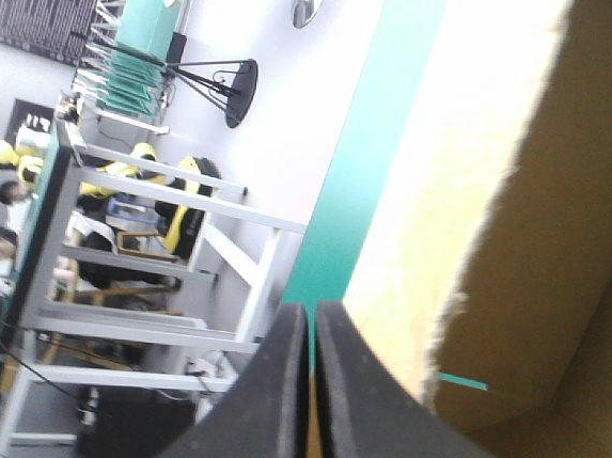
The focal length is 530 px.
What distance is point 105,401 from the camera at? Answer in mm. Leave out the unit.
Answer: 2709
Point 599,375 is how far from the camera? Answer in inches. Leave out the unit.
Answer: 13
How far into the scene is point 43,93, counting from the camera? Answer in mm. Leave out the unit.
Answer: 4396
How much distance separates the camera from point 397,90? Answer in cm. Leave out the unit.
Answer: 59
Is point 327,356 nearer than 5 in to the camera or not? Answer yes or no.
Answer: yes
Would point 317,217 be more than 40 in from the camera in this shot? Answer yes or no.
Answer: no
